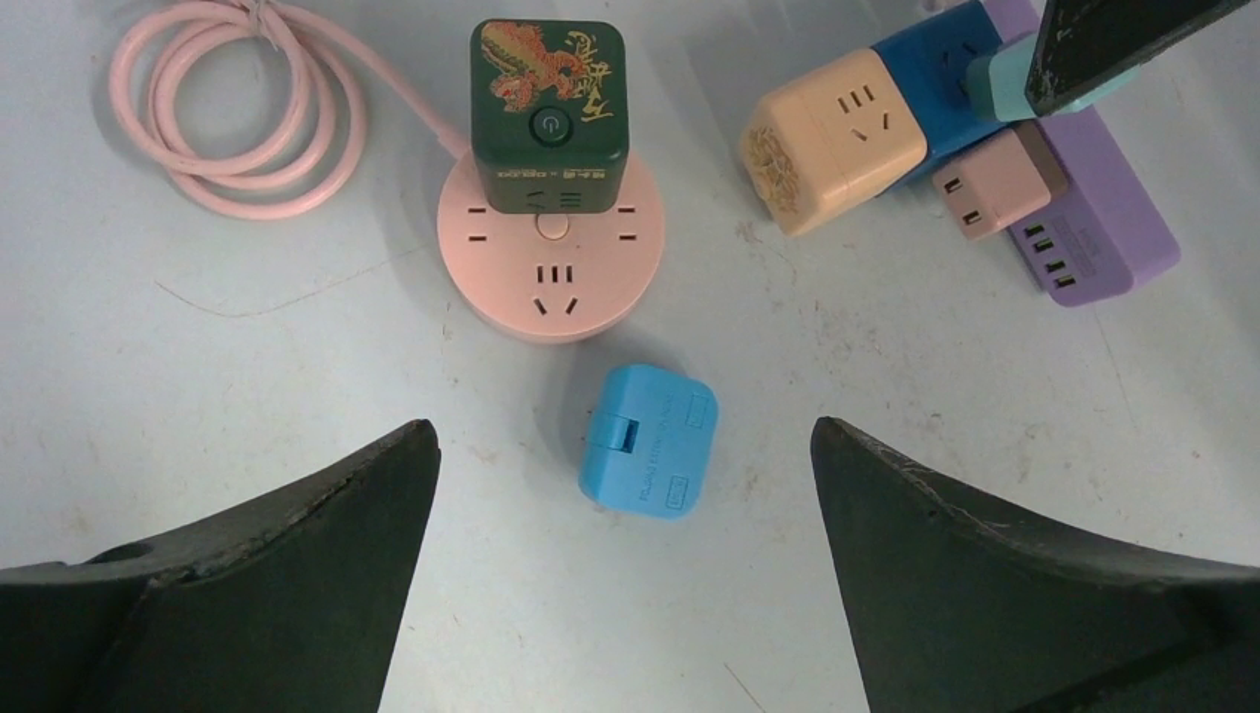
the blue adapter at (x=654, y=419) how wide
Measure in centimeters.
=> 5.7
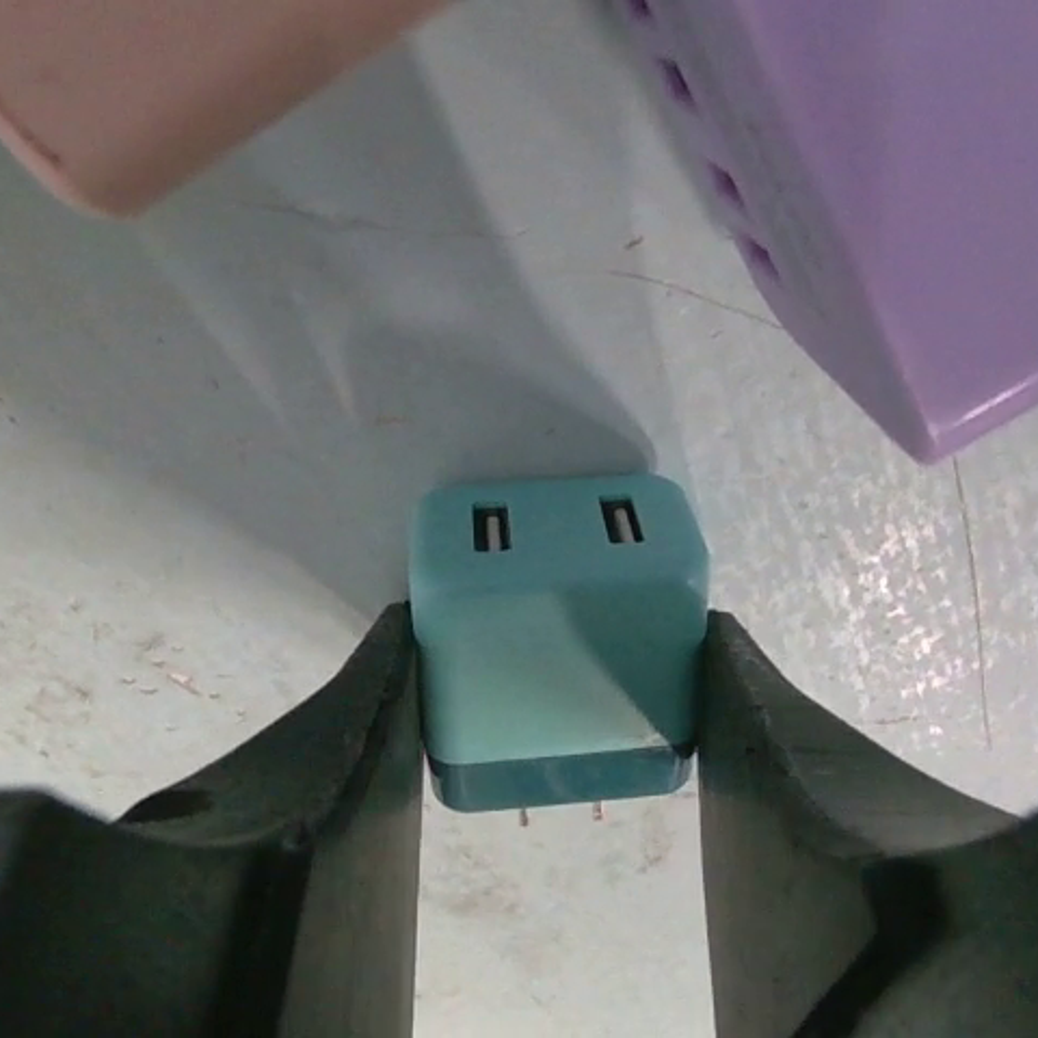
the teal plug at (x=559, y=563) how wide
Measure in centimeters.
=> 3.8
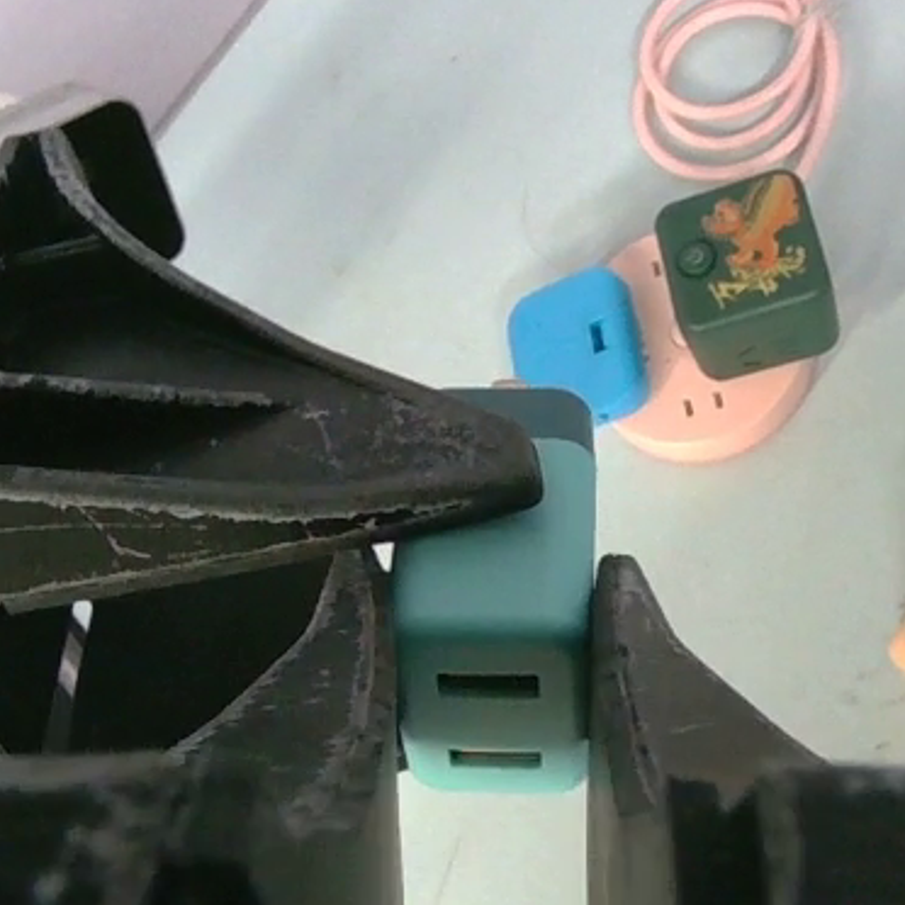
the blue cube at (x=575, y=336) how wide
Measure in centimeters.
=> 5.7
